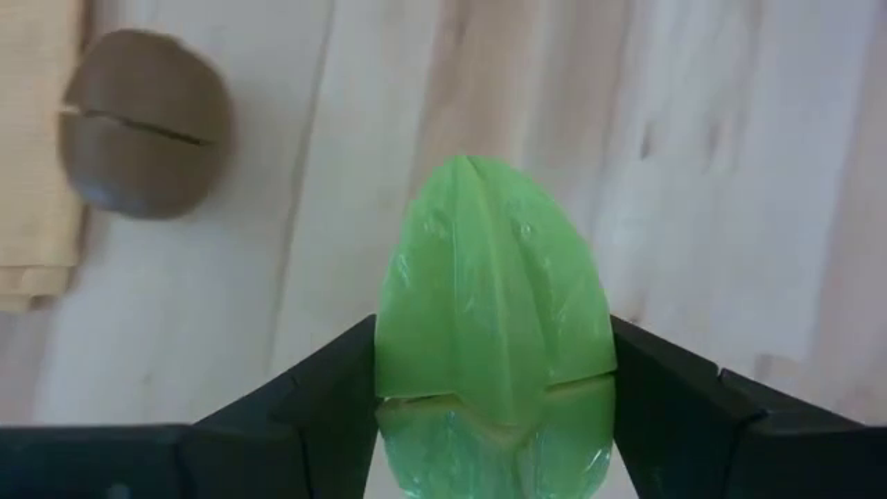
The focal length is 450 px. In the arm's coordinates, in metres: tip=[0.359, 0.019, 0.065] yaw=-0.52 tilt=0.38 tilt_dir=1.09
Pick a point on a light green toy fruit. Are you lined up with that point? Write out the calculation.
Light green toy fruit: pixel (496, 355)
Where the gripper would land: (488, 329)
Offset right in the image ≈ 0.000 m
Offset up in the image ≈ -0.001 m
Image right, in the arm's axes = (cos(yaw), sin(yaw)) = (cos(-0.52), sin(-0.52)) = (0.868, -0.497)
Image up, in the arm's axes = (-sin(yaw), cos(yaw)) = (0.497, 0.868)
Move = offset right × image right + offset up × image up = 0.000 × (0.868, -0.497) + (-0.001) × (0.497, 0.868) = (0.000, -0.001) m
Goal = tip + move = (0.359, 0.019) + (0.000, -0.001) = (0.359, 0.018) m
Length of the move = √(0.000² + (-0.001)²) = 0.001 m
Lined up (within 0.02 m)? 0.001 < 0.02, so yes
